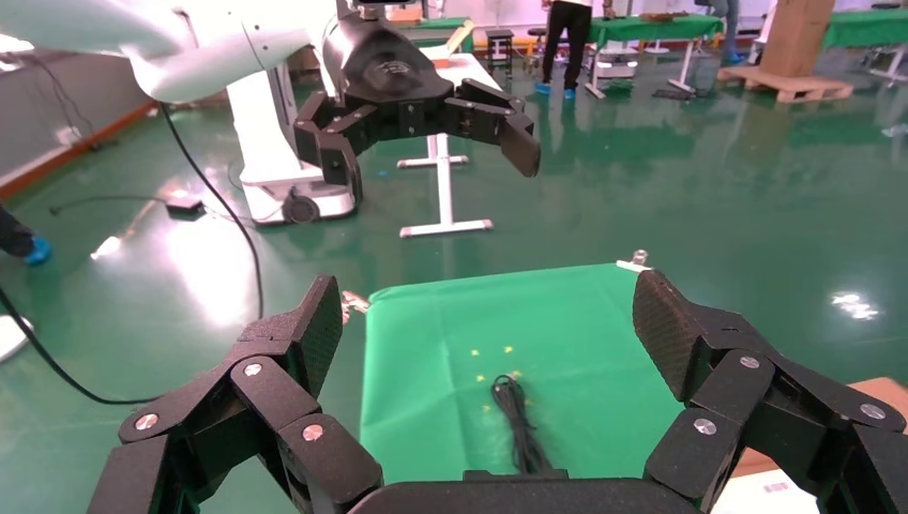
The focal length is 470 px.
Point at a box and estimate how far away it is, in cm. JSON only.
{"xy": [792, 36], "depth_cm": 384.0}
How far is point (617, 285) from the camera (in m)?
0.961
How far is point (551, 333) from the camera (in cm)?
84.6
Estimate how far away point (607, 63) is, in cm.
432.5
